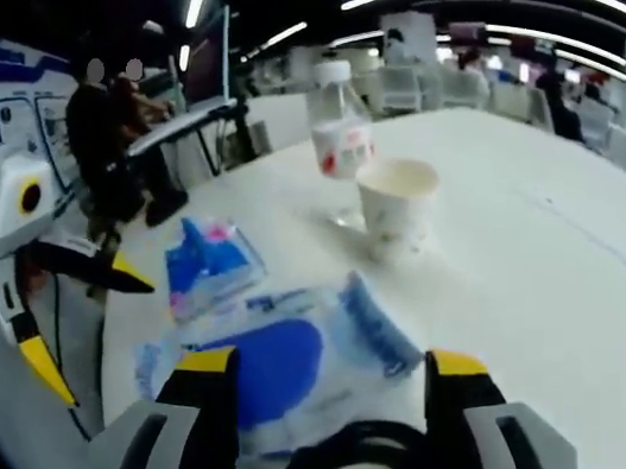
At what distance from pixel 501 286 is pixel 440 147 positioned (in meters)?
0.363

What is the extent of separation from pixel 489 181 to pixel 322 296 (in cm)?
32.1

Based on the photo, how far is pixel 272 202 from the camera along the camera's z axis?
0.365 metres

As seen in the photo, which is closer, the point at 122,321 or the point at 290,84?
the point at 122,321

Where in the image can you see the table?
(566, 249)

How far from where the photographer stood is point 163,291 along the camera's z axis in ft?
0.828

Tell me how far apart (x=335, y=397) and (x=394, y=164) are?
0.194 meters

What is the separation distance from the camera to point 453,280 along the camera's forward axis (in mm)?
194

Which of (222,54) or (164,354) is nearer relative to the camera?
(164,354)

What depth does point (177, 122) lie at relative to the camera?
0.471m

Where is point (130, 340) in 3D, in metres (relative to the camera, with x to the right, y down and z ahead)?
(-0.199, 0.110, 0.200)

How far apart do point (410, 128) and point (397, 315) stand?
550 mm

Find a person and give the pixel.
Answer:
(102, 131)

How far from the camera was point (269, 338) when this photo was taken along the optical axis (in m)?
0.173

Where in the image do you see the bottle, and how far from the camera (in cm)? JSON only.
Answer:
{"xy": [340, 143], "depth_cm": 22.3}

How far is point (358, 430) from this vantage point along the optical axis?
4.46 inches

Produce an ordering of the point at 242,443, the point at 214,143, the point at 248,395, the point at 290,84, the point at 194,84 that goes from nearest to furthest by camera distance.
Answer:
the point at 242,443, the point at 248,395, the point at 194,84, the point at 214,143, the point at 290,84

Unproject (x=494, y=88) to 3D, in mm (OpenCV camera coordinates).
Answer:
(2947, -2476, 2838)

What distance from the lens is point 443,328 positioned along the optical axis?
16.1 centimetres

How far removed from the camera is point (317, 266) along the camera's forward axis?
0.243 m
